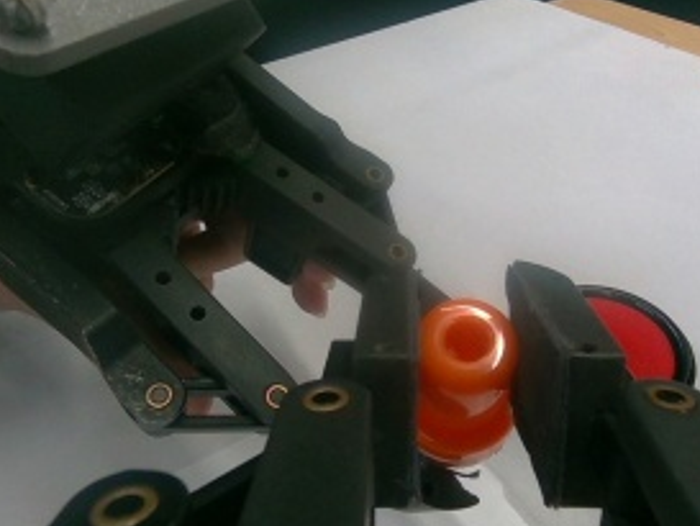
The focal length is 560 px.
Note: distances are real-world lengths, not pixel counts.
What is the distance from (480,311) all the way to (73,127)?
7.2 centimetres

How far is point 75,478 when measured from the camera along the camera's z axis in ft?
0.704

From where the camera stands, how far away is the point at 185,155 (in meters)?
0.124

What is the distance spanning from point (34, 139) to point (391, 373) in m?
0.074

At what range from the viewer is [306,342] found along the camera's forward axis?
246mm

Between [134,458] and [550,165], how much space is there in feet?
0.844

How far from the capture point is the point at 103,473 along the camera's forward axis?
21.4 centimetres

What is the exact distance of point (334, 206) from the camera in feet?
0.446

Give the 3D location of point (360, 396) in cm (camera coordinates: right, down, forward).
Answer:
(0.1, 1.6, 6.8)

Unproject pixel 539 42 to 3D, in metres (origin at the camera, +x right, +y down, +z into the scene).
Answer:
(0.157, -0.182, 0.448)

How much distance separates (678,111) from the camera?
340 millimetres

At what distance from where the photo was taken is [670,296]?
22.8 cm

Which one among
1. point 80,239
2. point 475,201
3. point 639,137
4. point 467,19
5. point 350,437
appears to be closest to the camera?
point 350,437

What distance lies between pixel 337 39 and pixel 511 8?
168 millimetres

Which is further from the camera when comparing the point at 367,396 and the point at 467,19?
the point at 467,19

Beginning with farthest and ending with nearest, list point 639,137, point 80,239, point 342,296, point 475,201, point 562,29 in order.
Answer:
point 562,29 → point 639,137 → point 475,201 → point 342,296 → point 80,239

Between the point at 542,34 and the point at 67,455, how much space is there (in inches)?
17.59

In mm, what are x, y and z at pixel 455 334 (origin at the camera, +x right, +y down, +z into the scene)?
(18, 12, 91)

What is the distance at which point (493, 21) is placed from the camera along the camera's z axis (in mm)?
495

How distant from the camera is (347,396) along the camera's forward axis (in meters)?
0.069

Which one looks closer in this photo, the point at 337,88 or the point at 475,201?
the point at 475,201

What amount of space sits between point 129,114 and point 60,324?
4.4cm

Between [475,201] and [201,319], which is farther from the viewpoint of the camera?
[475,201]
